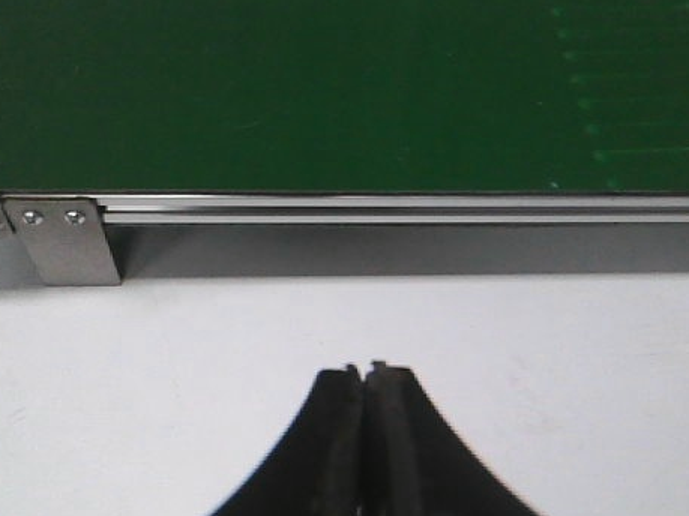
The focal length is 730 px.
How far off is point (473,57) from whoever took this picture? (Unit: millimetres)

Approximately 342 mm.

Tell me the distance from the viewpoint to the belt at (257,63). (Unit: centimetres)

Approximately 32.7 cm.

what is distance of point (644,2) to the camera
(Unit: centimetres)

Approximately 37.1 cm.

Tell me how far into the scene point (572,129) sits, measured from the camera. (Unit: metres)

Approximately 0.325 m.

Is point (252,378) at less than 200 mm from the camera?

No.

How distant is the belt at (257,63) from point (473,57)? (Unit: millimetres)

Approximately 100 mm.

